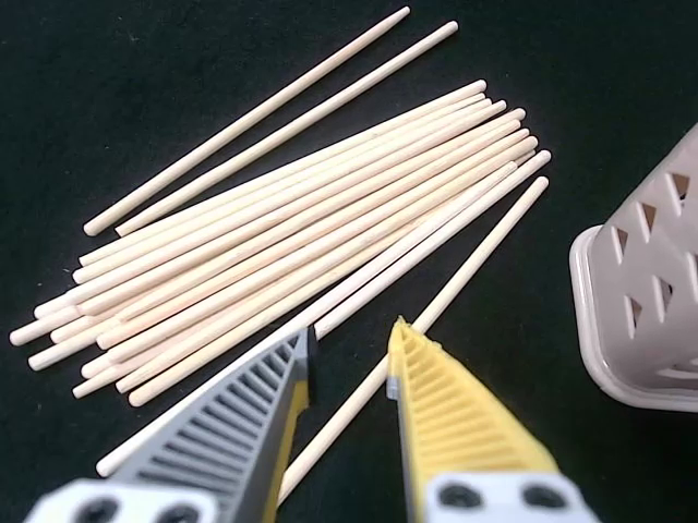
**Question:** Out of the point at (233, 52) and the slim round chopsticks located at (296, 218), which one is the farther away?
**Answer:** point at (233, 52)

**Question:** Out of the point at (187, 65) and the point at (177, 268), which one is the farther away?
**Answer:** point at (187, 65)

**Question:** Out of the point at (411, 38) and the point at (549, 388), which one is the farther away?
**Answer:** point at (411, 38)

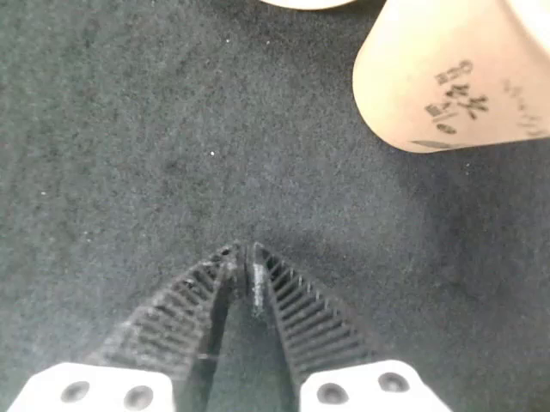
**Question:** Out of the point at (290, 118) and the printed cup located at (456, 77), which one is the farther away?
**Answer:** point at (290, 118)

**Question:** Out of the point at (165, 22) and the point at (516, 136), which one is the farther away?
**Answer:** point at (165, 22)

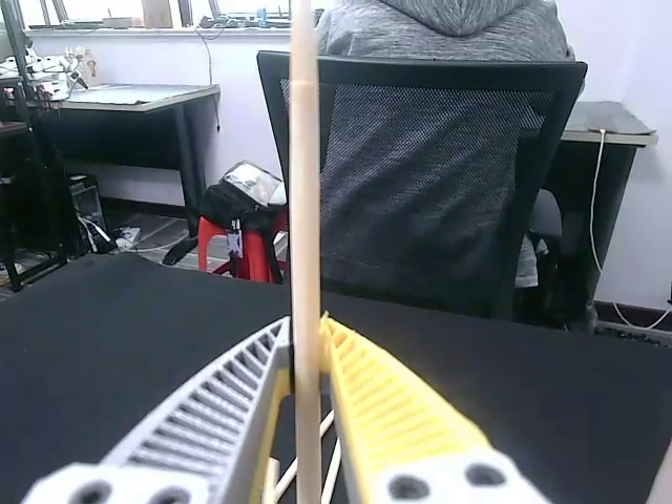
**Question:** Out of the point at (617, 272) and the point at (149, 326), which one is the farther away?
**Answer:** point at (617, 272)

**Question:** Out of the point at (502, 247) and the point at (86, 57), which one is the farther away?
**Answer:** point at (86, 57)

